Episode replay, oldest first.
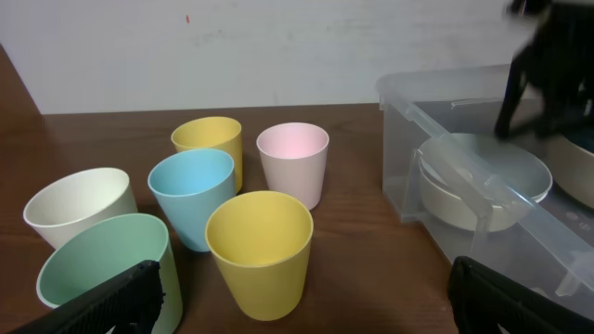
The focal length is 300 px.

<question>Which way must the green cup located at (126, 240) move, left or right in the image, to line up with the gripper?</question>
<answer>Right.</answer>
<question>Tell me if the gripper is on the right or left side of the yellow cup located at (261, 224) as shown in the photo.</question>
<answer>Right.</answer>
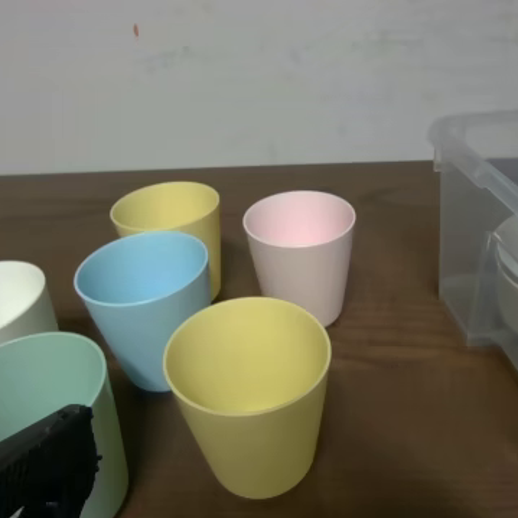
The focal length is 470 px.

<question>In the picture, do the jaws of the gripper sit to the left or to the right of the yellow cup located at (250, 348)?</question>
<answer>Right.</answer>
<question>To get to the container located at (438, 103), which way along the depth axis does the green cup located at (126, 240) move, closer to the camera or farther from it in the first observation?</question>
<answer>Farther.</answer>
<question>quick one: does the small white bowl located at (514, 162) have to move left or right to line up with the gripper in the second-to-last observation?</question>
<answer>Left.</answer>
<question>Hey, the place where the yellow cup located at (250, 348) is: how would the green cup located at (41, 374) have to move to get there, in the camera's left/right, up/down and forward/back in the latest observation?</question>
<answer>Right: 10cm / up: 1cm / forward: 2cm.</answer>
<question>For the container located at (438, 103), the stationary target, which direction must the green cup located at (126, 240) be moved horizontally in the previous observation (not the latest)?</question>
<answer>Right.</answer>
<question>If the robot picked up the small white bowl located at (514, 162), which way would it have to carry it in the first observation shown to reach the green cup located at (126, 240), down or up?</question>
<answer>Down.</answer>
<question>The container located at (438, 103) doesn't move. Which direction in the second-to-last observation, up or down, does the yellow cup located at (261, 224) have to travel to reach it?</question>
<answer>Up.</answer>
